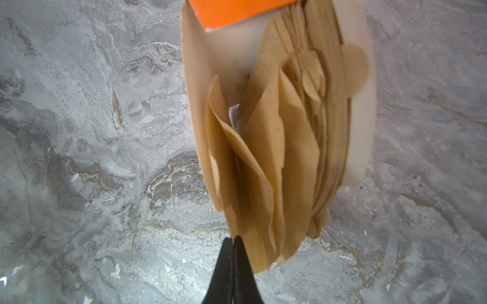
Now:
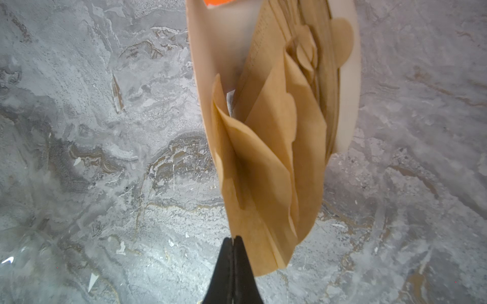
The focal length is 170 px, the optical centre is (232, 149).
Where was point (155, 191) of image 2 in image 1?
[152, 212]
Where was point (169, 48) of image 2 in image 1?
[169, 63]
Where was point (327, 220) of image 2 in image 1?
[333, 251]
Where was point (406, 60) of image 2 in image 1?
[419, 80]
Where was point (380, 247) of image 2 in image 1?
[392, 284]
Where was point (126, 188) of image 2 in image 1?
[123, 208]
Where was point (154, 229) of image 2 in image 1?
[150, 252]
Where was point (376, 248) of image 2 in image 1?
[388, 286]
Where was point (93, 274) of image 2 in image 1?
[86, 297]
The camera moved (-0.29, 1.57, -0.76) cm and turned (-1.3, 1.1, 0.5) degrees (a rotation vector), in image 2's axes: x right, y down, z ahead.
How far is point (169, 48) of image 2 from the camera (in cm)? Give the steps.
In image 1: (169, 63)
Lens distortion: small, but non-square pixels can throw off triangulation
Depth by eye ≈ 20.9 cm
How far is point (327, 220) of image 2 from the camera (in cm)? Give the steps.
In image 1: (333, 251)
Lens distortion: small, but non-square pixels can throw off triangulation
Depth by eye ≈ 15.1 cm
